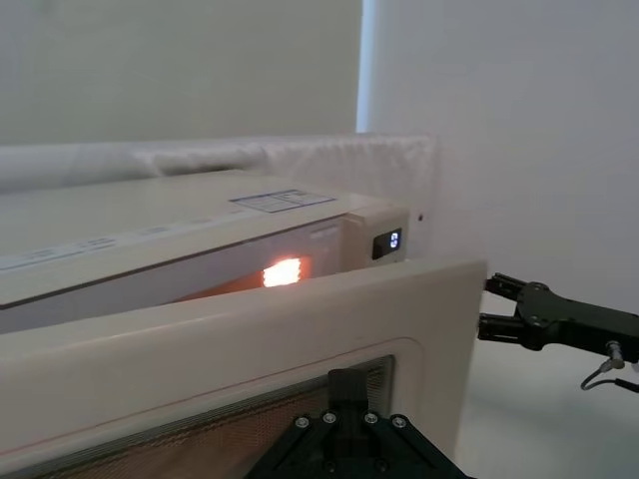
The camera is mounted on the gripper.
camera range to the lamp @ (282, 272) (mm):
315
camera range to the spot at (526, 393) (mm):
499
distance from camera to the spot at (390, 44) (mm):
968
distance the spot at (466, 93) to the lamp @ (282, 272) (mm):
764
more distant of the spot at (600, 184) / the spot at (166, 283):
spot at (600, 184)
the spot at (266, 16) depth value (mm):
728
